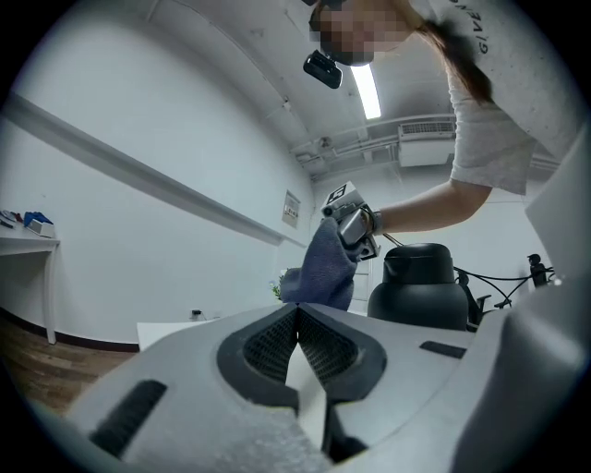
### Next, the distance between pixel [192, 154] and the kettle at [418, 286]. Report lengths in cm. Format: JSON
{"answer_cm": 162.6}

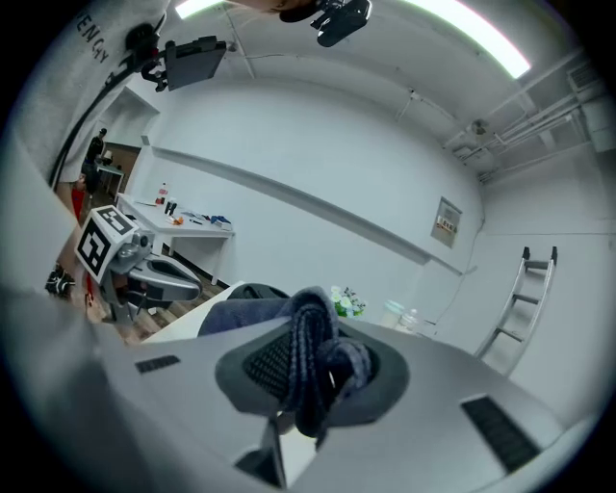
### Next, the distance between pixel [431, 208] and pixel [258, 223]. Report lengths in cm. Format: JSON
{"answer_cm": 219.1}

